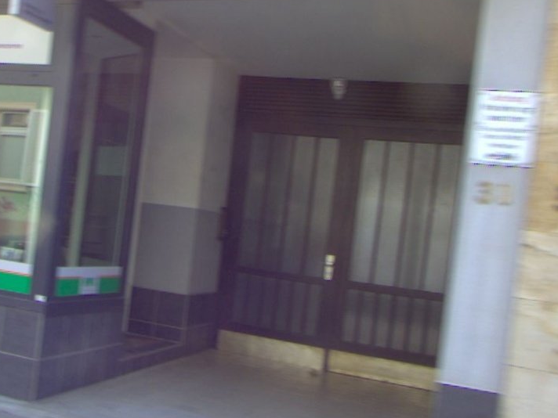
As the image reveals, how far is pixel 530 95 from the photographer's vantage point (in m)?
4.47

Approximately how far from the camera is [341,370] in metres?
8.31

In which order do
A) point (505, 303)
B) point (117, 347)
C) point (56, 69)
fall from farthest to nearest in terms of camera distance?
point (117, 347) > point (56, 69) > point (505, 303)

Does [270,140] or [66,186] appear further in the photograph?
[270,140]

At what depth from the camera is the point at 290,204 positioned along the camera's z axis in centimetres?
856

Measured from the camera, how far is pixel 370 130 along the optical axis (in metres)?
8.35

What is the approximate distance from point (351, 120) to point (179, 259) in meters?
2.29

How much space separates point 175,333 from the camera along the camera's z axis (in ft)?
25.5

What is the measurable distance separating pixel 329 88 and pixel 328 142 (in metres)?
0.54

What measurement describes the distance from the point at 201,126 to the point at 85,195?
1576 millimetres

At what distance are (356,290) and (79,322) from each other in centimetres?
360

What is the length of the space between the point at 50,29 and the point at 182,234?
10.6 feet

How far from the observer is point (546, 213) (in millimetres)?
4352

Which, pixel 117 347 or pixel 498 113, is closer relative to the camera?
pixel 498 113

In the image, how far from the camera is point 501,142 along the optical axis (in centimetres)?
449

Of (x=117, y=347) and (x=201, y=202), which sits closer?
(x=117, y=347)

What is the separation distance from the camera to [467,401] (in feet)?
14.4

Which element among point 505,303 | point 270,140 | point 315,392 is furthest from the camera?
point 270,140

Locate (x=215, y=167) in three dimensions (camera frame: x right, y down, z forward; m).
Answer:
(-0.68, -0.42, 8.14)

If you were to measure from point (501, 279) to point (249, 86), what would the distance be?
15.8 ft

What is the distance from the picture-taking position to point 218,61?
7.97 meters

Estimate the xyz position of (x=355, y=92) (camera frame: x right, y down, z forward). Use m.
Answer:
(0.75, -1.16, 8.43)

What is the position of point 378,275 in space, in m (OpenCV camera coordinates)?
(0.99, 0.67, 8.34)
